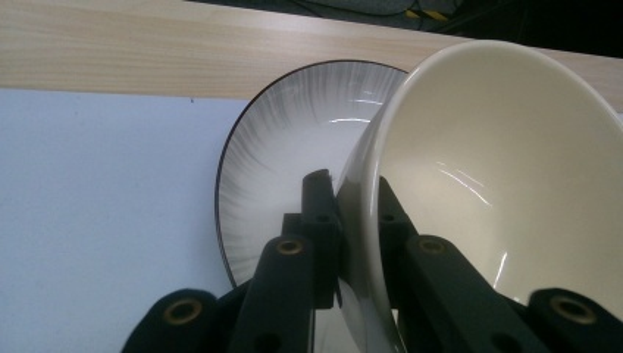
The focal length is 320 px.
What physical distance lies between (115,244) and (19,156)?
6.1 centimetres

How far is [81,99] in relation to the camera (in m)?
0.165

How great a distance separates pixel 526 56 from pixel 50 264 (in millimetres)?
193

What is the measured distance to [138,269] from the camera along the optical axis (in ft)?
0.470

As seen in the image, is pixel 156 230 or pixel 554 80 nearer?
pixel 554 80

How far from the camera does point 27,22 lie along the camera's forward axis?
196mm

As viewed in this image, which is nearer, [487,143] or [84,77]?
[487,143]

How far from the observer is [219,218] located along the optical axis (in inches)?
5.23

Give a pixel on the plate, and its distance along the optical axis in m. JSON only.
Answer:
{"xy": [294, 147], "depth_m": 0.183}

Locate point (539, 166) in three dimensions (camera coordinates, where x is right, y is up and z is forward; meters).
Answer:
(0.081, 0.003, 0.112)

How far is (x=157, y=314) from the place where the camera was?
5.6cm

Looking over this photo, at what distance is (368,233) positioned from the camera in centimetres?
6.9

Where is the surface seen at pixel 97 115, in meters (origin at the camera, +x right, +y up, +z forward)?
(-0.110, 0.031, 0.164)

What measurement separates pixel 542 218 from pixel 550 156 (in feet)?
0.072

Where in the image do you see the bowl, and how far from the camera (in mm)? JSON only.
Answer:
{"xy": [498, 177], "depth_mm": 122}

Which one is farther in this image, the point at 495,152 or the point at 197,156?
the point at 197,156

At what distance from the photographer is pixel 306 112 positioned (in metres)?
0.188

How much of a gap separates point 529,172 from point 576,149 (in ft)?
0.052

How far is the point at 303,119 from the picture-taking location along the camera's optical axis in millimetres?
188
